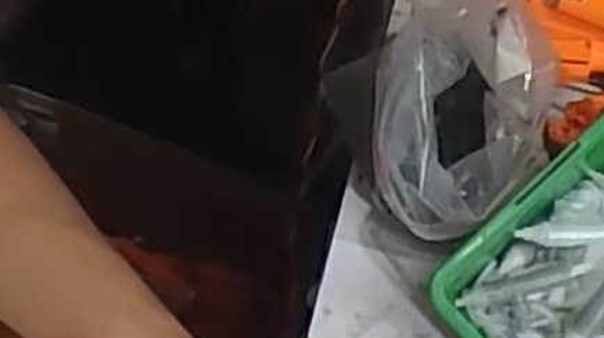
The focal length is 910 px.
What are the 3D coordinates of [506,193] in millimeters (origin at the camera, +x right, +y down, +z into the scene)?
(82, 10, 366)

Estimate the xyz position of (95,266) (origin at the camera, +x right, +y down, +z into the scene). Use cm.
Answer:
(-7.6, 3.5, 33.8)

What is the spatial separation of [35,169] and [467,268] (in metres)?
0.18

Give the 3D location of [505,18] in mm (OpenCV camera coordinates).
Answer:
(85, -62, 374)

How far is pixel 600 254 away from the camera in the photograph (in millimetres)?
378

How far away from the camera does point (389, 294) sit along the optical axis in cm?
40.1

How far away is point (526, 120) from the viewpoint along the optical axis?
0.38m

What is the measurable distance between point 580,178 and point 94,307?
221 millimetres

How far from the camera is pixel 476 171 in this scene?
15.42 inches

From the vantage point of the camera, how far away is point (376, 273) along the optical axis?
1.328 feet

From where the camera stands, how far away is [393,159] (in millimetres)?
382

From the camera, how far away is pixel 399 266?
40.7 cm

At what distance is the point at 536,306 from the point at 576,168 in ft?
0.22

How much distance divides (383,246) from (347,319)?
0.121 ft

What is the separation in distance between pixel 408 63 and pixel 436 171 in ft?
0.15

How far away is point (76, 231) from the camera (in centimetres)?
34.9

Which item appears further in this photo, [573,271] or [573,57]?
[573,57]

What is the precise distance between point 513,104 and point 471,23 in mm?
39

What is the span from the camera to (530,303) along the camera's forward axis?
38.0cm
